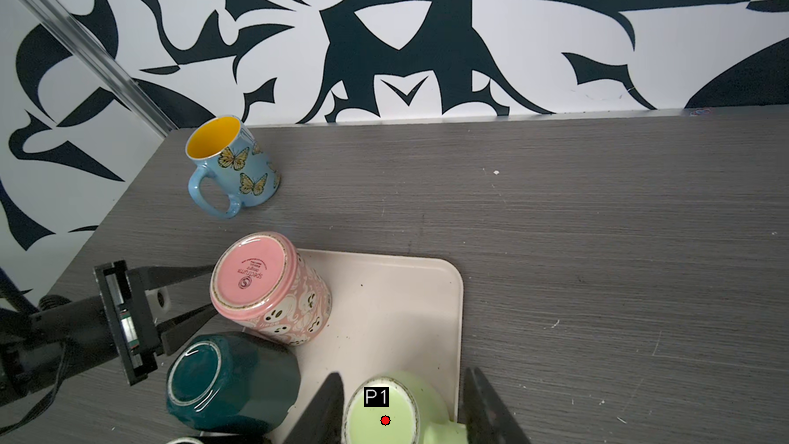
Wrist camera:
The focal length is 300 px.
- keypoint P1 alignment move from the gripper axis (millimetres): left 12, then down 137
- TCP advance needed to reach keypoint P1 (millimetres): 67
